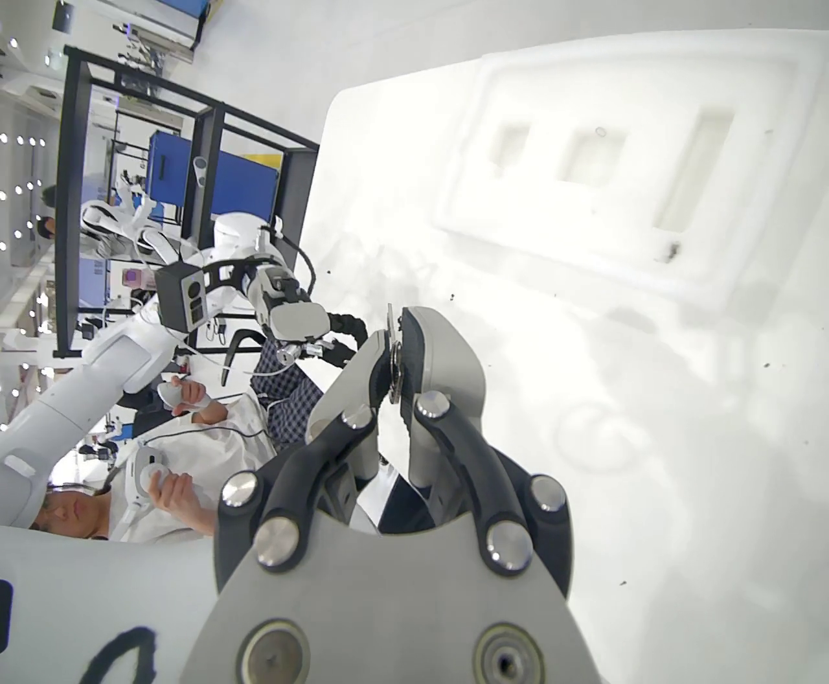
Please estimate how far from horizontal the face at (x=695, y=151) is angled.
3°
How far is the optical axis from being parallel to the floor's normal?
42°
